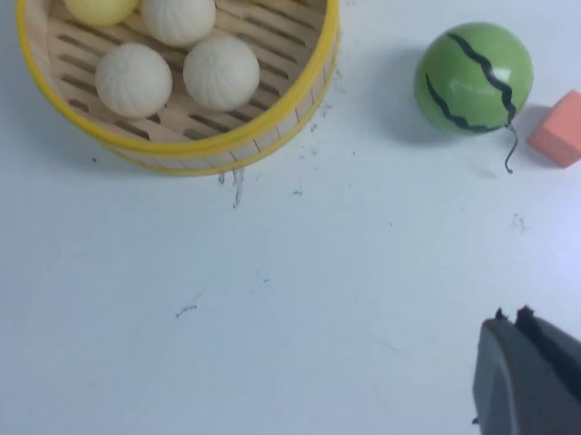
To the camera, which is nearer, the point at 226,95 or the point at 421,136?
the point at 226,95

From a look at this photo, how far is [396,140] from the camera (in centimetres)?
41.5

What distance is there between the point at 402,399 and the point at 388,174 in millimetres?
163

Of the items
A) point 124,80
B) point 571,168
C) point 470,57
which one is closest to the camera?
point 470,57

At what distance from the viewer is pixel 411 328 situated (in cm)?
39.0

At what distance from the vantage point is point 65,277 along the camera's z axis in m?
0.422

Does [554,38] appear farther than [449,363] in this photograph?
Yes

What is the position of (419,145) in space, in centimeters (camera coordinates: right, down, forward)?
(9.7, -5.4, 41.3)

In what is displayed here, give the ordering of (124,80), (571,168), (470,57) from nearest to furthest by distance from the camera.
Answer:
(470,57), (124,80), (571,168)

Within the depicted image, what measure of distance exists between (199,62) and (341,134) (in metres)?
0.117

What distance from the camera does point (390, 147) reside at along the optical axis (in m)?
0.415

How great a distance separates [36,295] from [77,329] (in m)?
0.042

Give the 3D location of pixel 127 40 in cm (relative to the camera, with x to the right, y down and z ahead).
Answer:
(-12.3, -13.3, 42.0)

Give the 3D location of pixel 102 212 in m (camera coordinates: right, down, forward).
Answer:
(-0.145, -0.003, 0.428)

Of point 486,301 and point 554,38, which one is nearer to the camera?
point 486,301

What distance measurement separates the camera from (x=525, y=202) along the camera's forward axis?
398 millimetres

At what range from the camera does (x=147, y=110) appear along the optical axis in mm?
384

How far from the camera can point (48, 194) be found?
0.434 metres

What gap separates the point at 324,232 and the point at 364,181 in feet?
0.159

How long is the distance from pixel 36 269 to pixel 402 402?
0.291 meters

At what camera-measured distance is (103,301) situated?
1.363 ft

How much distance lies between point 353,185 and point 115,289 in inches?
7.70

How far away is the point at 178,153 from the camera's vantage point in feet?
1.187
